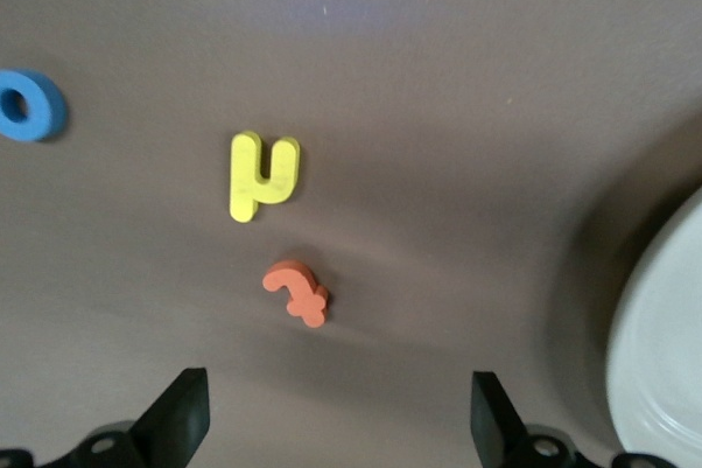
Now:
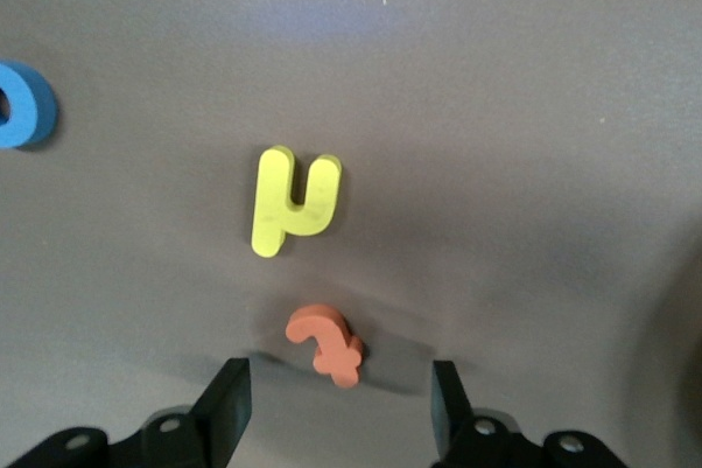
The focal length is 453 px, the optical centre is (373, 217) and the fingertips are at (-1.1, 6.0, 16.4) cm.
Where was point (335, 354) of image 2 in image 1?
[304, 300]
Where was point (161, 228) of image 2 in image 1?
[156, 202]
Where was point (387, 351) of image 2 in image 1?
[348, 296]
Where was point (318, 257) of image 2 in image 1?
[287, 219]
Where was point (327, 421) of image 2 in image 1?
[302, 356]
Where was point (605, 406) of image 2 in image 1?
[531, 319]
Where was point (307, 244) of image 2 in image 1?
[276, 209]
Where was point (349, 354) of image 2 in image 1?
[315, 299]
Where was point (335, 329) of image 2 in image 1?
[303, 280]
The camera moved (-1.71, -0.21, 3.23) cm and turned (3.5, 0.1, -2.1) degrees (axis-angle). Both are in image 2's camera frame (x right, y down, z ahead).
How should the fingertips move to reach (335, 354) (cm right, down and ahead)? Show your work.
In image 1: (304, 300)
Lens distortion: small
Without the rotation = (304, 300) rotated by (-3.5, -0.1, 2.1) degrees = (299, 326)
Shift in x = 299 - 335 = -36 px
Pixels from centre = 299 - 373 = -74 px
Depth = (focal length * move right - pixels from centre * move ahead) / shift = (453 * (-1.71) - (-74) * 3.23) / (-36) = (-774.63 - (-239.02)) / (-36) = -535.61 / (-36) = 14.9 cm
Right of the camera = (x - centre x) * depth / focal length = (335 - 373) * 14.9 / 453 = -1.2 cm
Down from the camera = (y - centre y) * depth / focal length = (354 - 217) * 14.9 / 453 = 4.5 cm
Offset = (right, down, depth) - fingertips = (-1.2, 4.5, 14.9) - (-1.1, 6.0, 16.4) = (-0.1, -1.5, -1.5) cm
Between the fingers? maybe
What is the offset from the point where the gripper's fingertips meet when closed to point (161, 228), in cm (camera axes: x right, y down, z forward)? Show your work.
In image 1: (156, 202)
Lens distortion: small
Without the rotation = (156, 202) rotated by (-3.5, -0.1, 2.1) degrees = (155, 222)
Shift in x = 155 - 161 = -6 px, too small to triangulate
Depth by eye ~ 14.5 cm
Right of the camera = (x - centre x) * depth / focal length = (161 - 373) * 14.5 / 453 = -6.8 cm
Down from the camera = (y - centre y) * depth / focal length = (228 - 217) * 14.5 / 453 = 0.4 cm
Offset = (right, down, depth) - fingertips = (-6.8, 0.4, 14.5) - (-1.1, 6.0, 16.4) = (-5.7, -5.6, -1.9) cm
Between the fingers? no
